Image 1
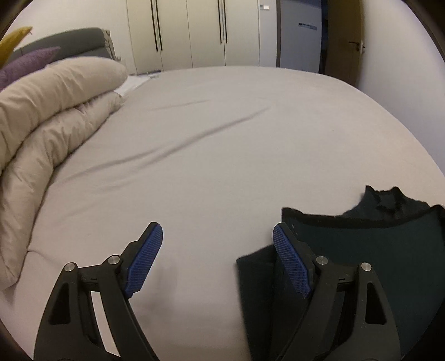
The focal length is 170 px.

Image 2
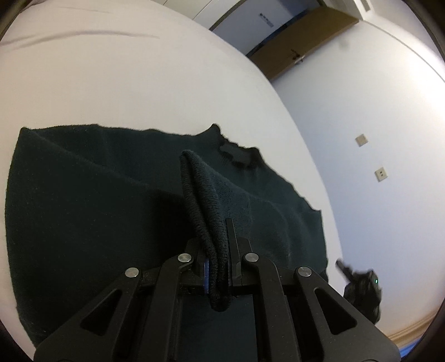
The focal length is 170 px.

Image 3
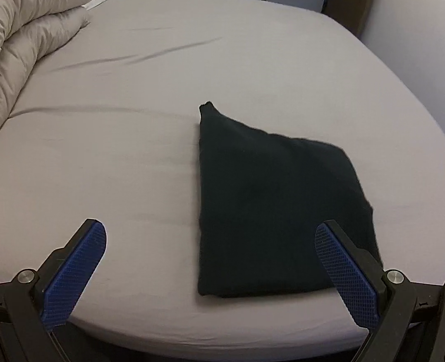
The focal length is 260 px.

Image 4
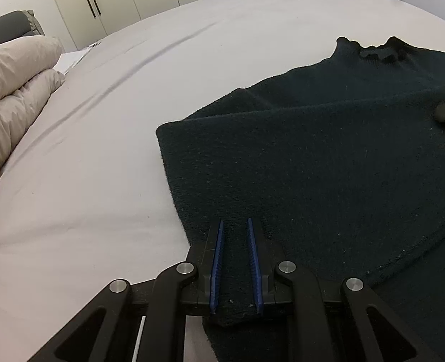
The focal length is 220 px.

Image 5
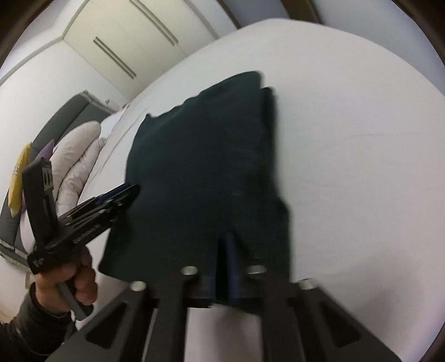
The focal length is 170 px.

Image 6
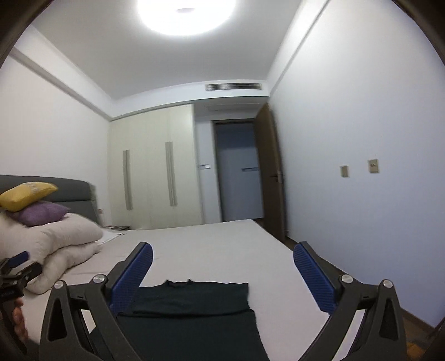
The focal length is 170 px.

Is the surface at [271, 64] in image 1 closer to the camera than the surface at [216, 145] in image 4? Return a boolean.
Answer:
False
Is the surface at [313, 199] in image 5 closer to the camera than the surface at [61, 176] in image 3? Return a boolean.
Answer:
True
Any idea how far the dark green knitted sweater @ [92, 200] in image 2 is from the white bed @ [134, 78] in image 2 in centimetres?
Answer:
20.7
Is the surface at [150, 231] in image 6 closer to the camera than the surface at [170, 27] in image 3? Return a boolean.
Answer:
False
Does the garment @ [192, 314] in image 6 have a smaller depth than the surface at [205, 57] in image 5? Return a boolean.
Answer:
True
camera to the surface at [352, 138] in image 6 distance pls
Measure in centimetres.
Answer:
103.0
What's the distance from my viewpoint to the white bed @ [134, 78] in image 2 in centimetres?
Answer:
21.0
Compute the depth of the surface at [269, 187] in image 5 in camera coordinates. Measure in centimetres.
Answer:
11.6
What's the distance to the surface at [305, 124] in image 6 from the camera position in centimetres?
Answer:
172.7
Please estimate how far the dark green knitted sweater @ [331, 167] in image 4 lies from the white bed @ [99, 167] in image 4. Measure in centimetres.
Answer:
25.0
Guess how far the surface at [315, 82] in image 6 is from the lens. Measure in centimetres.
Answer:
132.0
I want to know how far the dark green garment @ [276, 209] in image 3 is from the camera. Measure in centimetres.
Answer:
47.0
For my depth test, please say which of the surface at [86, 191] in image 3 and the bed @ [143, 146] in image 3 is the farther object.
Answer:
bed @ [143, 146] in image 3
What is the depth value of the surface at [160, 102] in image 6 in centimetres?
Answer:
260.9
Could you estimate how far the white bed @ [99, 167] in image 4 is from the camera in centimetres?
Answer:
24.1
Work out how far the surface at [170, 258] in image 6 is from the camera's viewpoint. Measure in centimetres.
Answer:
95.2
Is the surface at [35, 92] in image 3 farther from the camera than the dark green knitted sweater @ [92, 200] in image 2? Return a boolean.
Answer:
True
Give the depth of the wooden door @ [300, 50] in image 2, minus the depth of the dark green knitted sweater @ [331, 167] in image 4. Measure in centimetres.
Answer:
146.2
